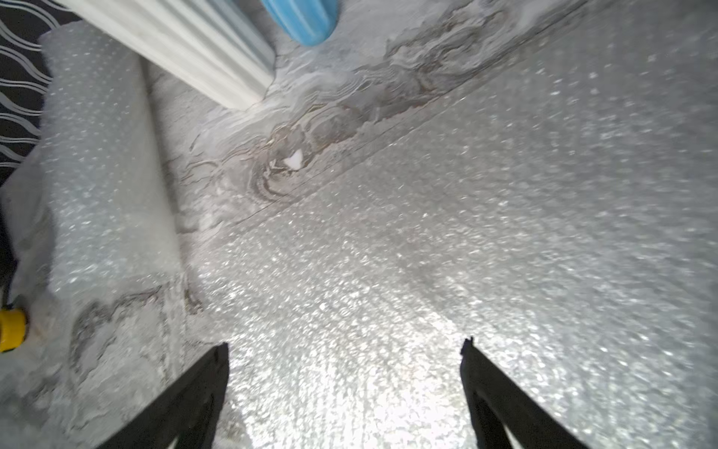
distance camera the sheet at column 466, row 214
Use inches. Just the number. Answer: 7.6
distance camera point column 229, row 408
Use inches. Just the number. Answer: 10.0
Please tell me the depth of the roll at column 101, row 155 as seen from the camera. Use inches. Just the number. Answer: 10.2
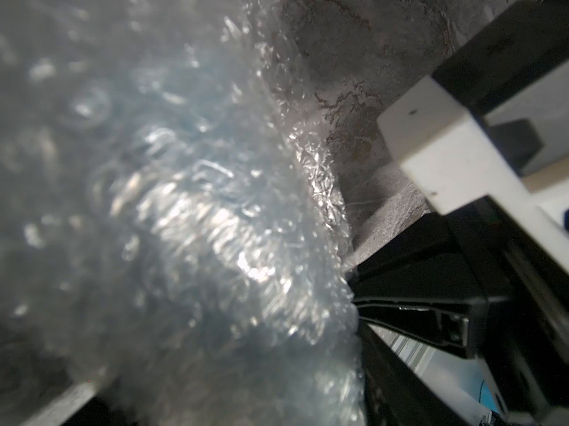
distance camera point column 521, row 88
Use inches. Just the number. Answer: 2.5
distance camera point column 169, row 380
Use inches. Just the number. Answer: 2.7
Please tell me the depth of point column 483, row 146 as seen from the camera. Use inches. Just the number. Answer: 2.8
